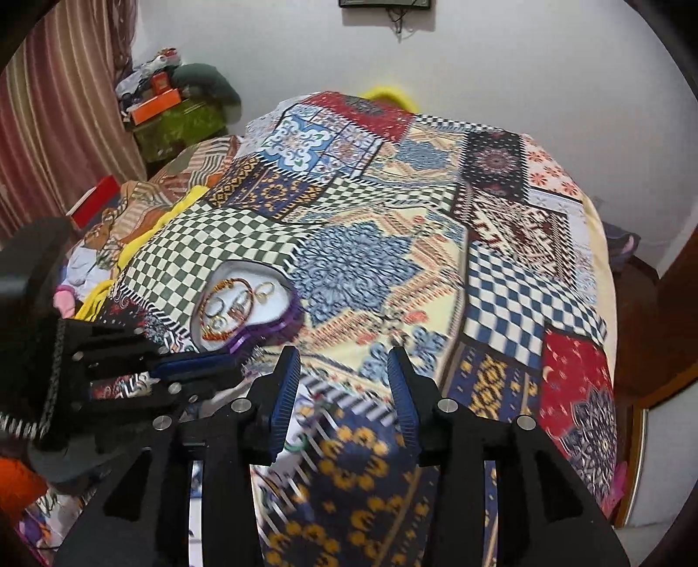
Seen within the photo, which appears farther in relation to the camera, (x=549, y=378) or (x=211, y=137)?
(x=211, y=137)

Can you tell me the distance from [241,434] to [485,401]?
0.174m

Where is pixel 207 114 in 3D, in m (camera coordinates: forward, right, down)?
(1.227, -0.799, -1.043)

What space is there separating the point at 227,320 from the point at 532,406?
0.878 ft

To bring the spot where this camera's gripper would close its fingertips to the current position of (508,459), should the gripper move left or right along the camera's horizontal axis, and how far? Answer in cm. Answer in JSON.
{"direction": "right", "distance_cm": 4.8}

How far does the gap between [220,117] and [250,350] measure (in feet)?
5.690

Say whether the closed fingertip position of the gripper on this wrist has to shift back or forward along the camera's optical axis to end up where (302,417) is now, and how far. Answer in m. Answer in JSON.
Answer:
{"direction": "forward", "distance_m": 0.027}

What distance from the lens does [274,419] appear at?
7.4 cm

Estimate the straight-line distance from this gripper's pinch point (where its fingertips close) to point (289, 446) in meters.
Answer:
0.072

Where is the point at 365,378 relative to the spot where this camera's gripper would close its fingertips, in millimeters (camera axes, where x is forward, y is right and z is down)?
(45, 16, 24)

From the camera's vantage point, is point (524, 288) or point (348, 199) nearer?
point (524, 288)

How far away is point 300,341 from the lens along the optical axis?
21.9 centimetres

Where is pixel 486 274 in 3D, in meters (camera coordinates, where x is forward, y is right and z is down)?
(0.240, 0.145, -0.014)

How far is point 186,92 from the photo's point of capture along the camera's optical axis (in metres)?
0.995

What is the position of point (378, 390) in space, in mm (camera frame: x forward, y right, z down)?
(169, 25, 68)

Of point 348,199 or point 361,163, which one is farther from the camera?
point 361,163

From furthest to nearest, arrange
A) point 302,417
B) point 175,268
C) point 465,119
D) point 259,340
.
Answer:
point 465,119 → point 175,268 → point 259,340 → point 302,417

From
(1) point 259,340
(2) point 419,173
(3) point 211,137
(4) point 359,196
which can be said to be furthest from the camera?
(3) point 211,137

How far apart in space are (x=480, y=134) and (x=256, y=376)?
674 millimetres

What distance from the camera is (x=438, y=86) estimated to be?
90.6 cm

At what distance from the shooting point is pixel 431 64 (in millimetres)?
830

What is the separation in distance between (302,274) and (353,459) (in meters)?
0.178

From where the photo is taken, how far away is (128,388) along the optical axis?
0.192 metres

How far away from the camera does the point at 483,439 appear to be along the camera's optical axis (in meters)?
0.062

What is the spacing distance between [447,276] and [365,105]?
0.576 metres

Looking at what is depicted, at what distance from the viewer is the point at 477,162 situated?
48.1cm

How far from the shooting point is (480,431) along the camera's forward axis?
63mm
